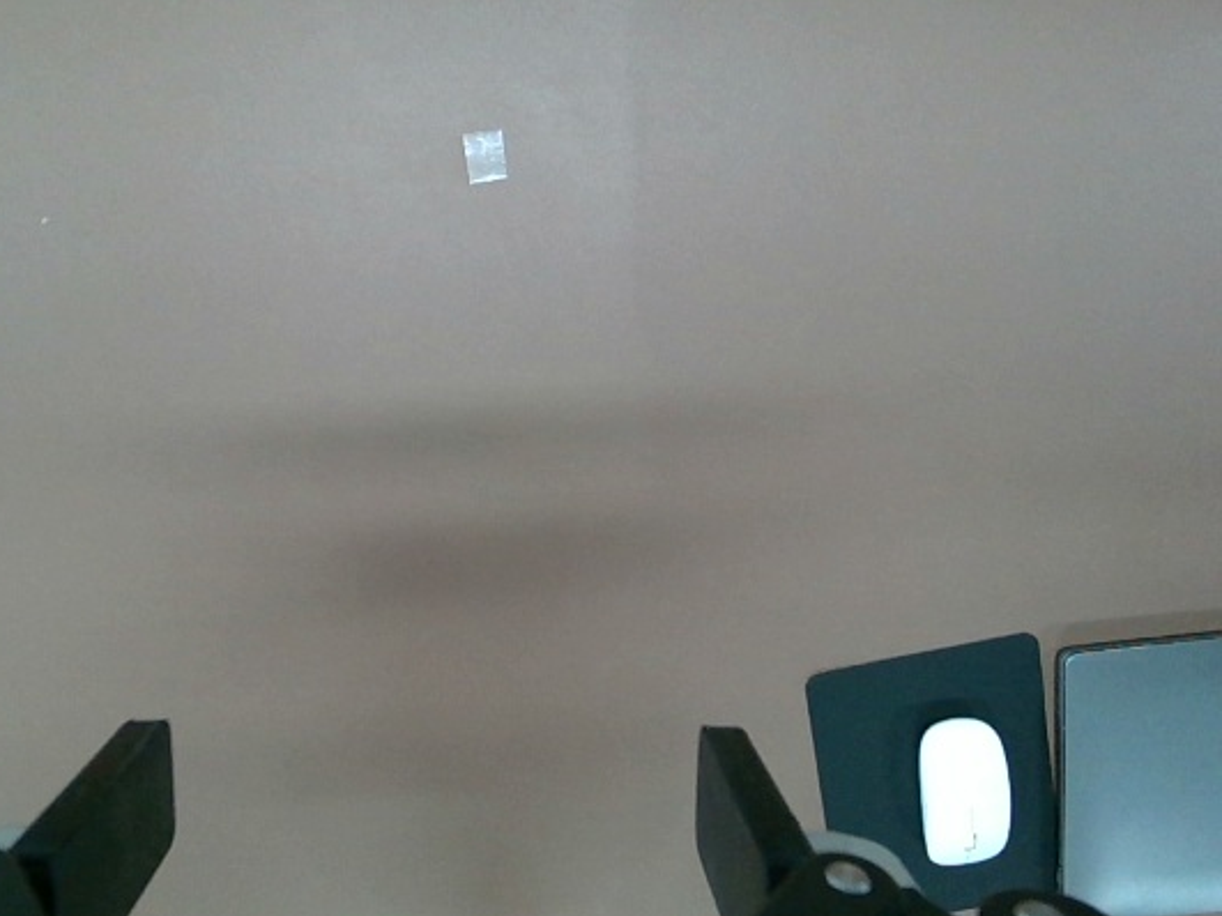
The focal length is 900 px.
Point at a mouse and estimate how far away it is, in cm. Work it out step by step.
Pixel: (963, 756)
Edges: (922, 794), (1009, 786)
Apparent span = √((1009 − 922)² + (794 − 786)²) = 87 px
True span ≈ 6.0 cm
Distance from the camera = focal length × true span / apparent span = 900 × 6.0 / 87 = 62.1 cm
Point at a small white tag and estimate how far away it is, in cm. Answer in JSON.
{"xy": [482, 146], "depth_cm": 54.7}
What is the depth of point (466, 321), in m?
0.568
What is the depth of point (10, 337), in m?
0.571
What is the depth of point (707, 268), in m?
0.561
